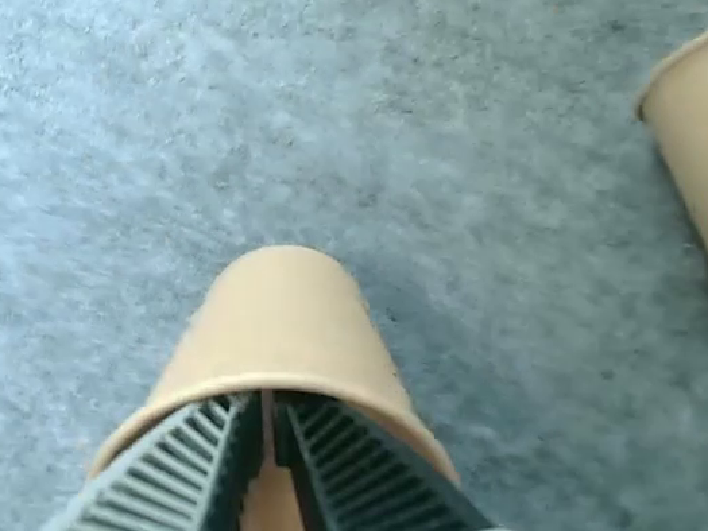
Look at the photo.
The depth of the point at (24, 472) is 19.9cm.
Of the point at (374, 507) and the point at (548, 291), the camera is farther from the point at (548, 291).
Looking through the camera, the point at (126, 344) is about 20.7cm away.
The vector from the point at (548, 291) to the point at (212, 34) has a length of 15.6cm.
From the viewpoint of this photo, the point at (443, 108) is 23.2cm away.
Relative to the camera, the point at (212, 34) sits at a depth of 23.2cm.
